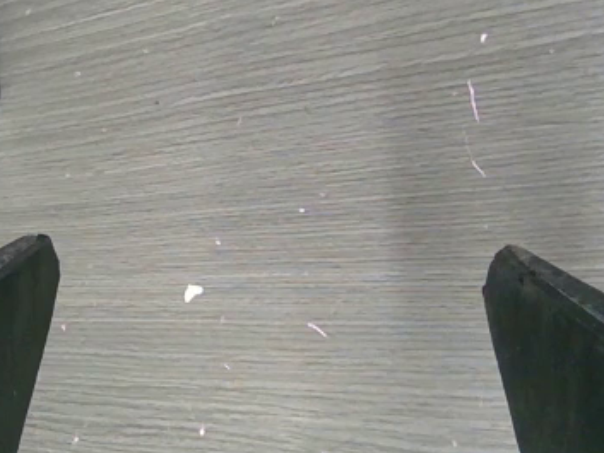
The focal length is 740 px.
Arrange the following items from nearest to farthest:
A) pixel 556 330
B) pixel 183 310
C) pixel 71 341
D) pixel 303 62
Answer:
pixel 556 330 < pixel 303 62 < pixel 183 310 < pixel 71 341

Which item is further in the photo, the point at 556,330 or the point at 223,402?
the point at 223,402

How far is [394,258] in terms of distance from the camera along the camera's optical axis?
301 mm

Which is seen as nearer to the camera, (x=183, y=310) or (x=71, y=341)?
(x=183, y=310)

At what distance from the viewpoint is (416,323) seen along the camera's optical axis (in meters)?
0.30

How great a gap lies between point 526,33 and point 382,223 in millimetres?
92

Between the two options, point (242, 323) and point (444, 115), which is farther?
point (242, 323)

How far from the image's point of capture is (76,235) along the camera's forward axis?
1.234 ft

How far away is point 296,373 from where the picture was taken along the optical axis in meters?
0.32

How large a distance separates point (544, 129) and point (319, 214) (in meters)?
0.10

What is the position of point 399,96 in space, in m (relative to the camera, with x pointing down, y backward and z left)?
(-0.053, -0.299, -0.039)

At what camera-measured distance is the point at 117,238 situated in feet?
1.20

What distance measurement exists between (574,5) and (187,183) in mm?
182

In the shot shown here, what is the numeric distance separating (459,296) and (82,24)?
23.4cm

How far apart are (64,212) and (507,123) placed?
0.23 m

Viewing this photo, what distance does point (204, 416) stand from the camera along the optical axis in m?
0.34

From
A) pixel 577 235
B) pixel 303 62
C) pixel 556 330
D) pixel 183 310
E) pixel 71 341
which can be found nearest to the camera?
pixel 556 330

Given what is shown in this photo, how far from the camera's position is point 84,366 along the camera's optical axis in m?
0.37

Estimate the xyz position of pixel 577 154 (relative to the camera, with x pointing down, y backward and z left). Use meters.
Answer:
(-0.026, -0.269, -0.100)

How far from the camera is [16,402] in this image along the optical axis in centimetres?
13.0

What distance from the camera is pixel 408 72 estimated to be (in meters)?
0.30

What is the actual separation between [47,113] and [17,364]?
0.28 metres

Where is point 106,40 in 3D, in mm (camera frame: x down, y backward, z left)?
(-95, -367, 99)
